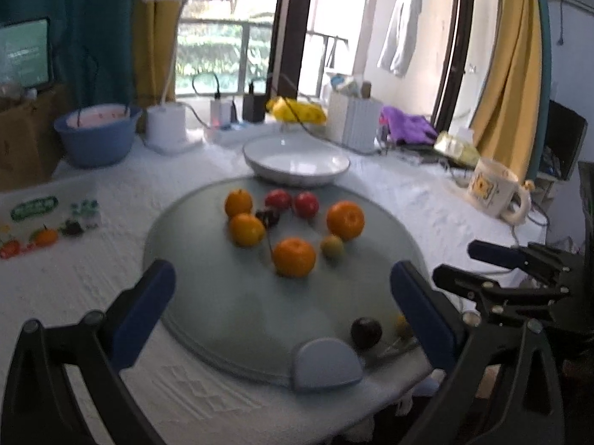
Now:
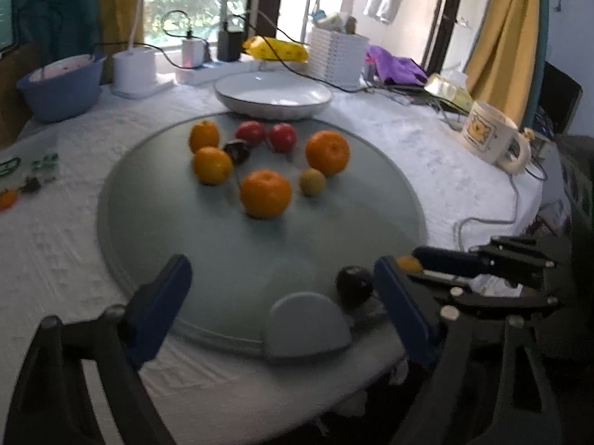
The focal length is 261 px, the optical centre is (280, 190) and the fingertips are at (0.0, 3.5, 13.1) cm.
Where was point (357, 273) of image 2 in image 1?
[369, 323]
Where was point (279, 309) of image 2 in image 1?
[305, 351]
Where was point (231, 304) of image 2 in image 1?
[265, 346]
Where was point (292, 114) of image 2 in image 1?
[314, 182]
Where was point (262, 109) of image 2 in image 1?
[288, 177]
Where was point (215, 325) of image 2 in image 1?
[252, 362]
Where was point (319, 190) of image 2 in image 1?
[338, 253]
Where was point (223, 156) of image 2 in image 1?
[257, 223]
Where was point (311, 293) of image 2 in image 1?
[331, 339]
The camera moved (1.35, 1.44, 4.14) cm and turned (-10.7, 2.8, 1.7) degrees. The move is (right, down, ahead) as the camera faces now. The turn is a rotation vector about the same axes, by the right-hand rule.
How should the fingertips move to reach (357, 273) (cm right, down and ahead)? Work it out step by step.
In image 1: (369, 323)
Lens distortion: too large to triangulate
Depth ≈ 14.7 cm
Right of the camera ≈ 4.7 cm
Down from the camera ≈ 5.0 cm
From the fingertips = (right, down, depth) − fingertips = (4.7, 5.0, 14.7) − (0.0, 3.5, 13.1) = (4.7, 1.5, 1.6) cm
Between the fingers? no
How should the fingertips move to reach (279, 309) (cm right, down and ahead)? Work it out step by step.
In image 1: (305, 351)
Lens distortion: too large to triangulate
Depth ≈ 13.8 cm
Right of the camera ≈ -0.1 cm
Down from the camera ≈ 6.8 cm
From the fingertips = (right, down, depth) − fingertips = (-0.1, 6.8, 13.8) − (0.0, 3.5, 13.1) = (-0.1, 3.3, 0.7) cm
Between the fingers? no
